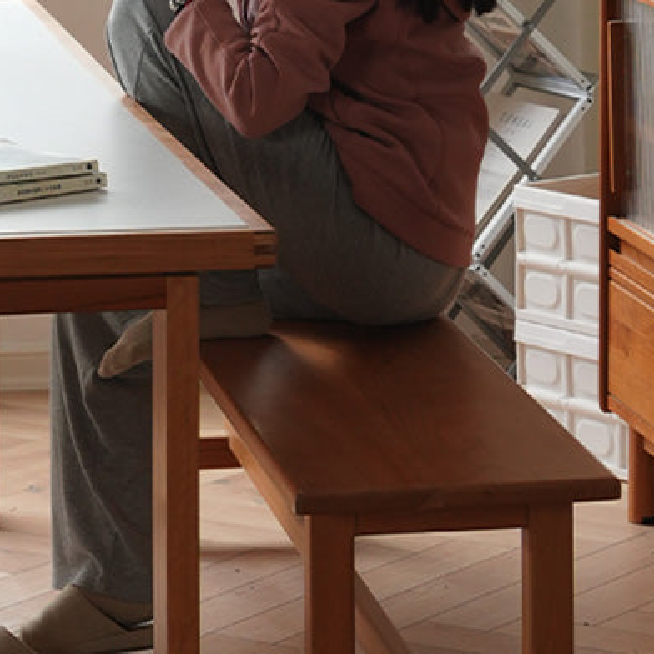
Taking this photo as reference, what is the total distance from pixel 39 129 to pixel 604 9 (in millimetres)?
1933

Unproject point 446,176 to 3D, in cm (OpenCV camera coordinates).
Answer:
(14, -18, 509)

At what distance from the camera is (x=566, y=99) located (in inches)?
303

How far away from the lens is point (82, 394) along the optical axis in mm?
5299

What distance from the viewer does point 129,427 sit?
531 centimetres

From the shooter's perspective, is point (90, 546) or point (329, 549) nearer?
point (329, 549)

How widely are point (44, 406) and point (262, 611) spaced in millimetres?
2136

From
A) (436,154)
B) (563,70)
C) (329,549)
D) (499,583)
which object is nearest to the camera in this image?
(329,549)

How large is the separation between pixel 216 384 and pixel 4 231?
119cm

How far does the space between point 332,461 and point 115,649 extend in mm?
1151

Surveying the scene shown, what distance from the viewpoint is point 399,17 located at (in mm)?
4917

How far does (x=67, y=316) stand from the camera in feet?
17.2

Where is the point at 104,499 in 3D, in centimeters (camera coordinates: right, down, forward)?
(-28, 22, 534)

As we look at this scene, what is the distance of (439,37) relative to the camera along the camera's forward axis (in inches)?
198

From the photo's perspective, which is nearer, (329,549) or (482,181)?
(329,549)

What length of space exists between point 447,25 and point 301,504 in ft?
3.47

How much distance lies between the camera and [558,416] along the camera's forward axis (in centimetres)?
706

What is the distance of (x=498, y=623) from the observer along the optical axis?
576 centimetres

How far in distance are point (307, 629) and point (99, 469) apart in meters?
1.08

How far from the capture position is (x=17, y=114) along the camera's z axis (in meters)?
4.78

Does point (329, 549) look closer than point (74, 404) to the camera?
Yes

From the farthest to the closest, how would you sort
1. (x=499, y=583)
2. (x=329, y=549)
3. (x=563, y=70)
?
(x=563, y=70) > (x=499, y=583) > (x=329, y=549)

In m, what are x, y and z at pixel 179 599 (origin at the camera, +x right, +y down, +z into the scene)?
(-0.14, 0.26, 3.98)
